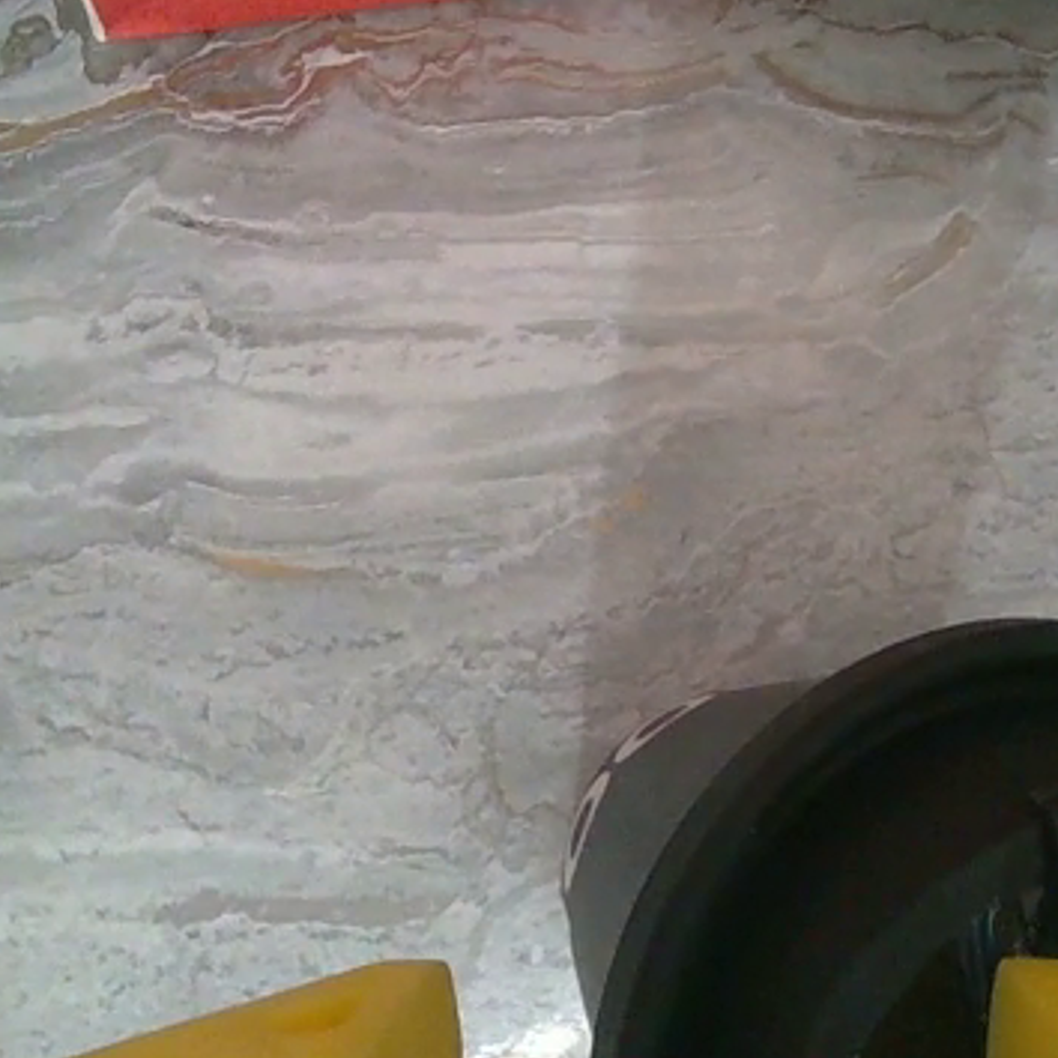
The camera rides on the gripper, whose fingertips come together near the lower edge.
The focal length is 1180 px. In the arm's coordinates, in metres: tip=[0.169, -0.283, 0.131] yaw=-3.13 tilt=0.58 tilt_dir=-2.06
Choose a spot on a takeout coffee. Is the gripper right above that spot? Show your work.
Takeout coffee: at (930, 913)
Where the gripper would land: (716, 1021)
Offset right in the picture ≈ 0.015 m
Offset up in the picture ≈ 0.010 m
Picture right, in the arm's axes = (cos(yaw), sin(yaw)) = (cos(-3.13), sin(-3.13)) = (-1.000, -0.012)
Picture up, in the arm's axes = (-sin(yaw), cos(yaw)) = (0.012, -1.000)
Move = offset right × picture right + offset up × picture up = 0.015 × (-1.000, -0.012) + 0.010 × (0.012, -1.000) = (-0.015, -0.010) m
Target = tip + move = (0.169, -0.283) + (-0.015, -0.010) = (0.154, -0.293) m
Length of the move = √((-0.015)² + (-0.010)²) = 0.018 m
Lined up (within 0.02 m)? 0.018 < 0.02, so yes
